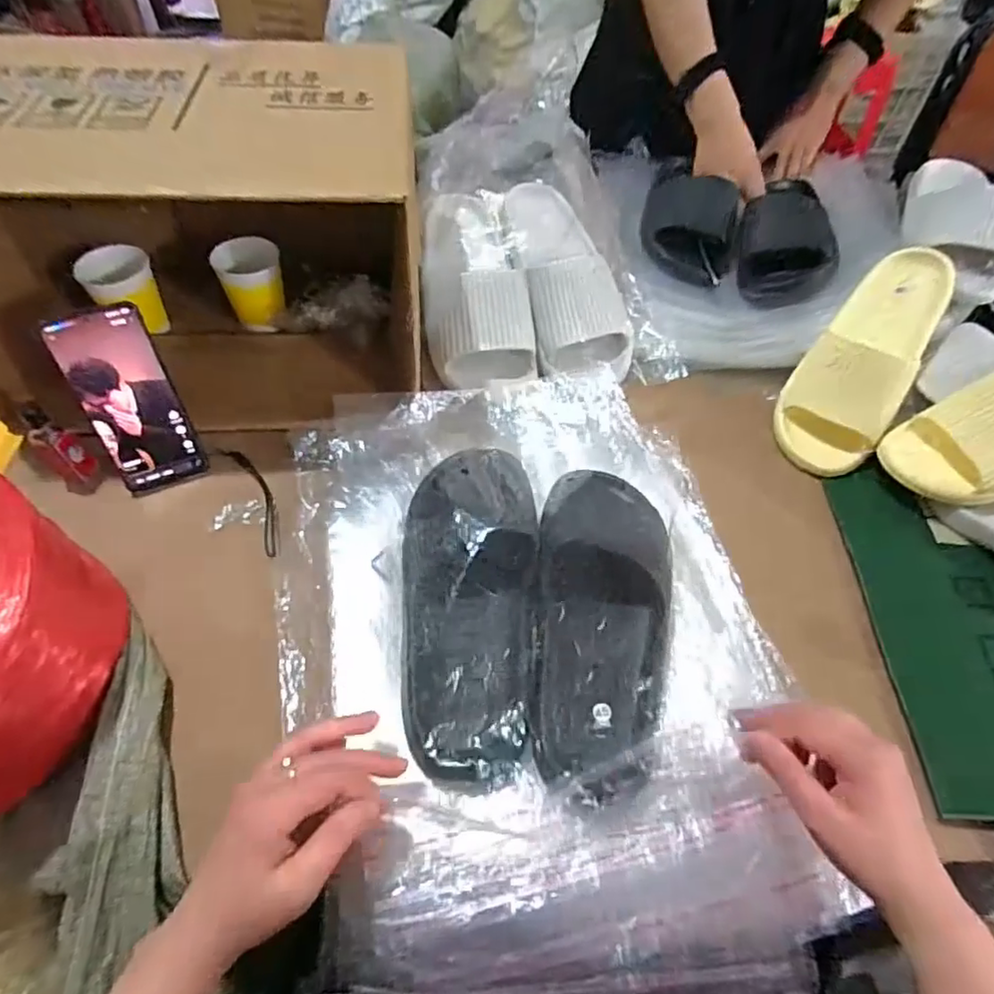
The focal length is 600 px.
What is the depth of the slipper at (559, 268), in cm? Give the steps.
Opposite edges: (541, 181), (588, 372)
True size across the view ≈ 22.1 cm
Size in the image = sqrt((588 - 541)^2 + (372 - 181)^2) = 197 px
Depth = focal length * true size / size in the image = 600 * 22.1 / 197 = 67.3 cm
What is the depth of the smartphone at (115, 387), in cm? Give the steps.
Opposite edges: (83, 312), (170, 486)
True size across the view ≈ 17.1 cm
Size in the image = sqrt((170 - 83)^2 + (486 - 312)^2) = 195 px
Depth = focal length * true size / size in the image = 600 * 17.1 / 195 = 52.6 cm
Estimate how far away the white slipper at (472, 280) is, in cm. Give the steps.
Opposite edges: (457, 193), (484, 387)
True size across the view ≈ 21.9 cm
Size in the image = sqrt((484 - 457)^2 + (387 - 193)^2) = 196 px
Depth = focal length * true size / size in the image = 600 * 21.9 / 196 = 67.0 cm
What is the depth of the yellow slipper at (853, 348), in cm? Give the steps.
Opposite edges: (941, 251), (798, 467)
True size across the view ≈ 26.3 cm
Size in the image = sqrt((941 - 798)^2 + (467 - 251)^2) = 259 px
Depth = focal length * true size / size in the image = 600 * 26.3 / 259 = 60.9 cm
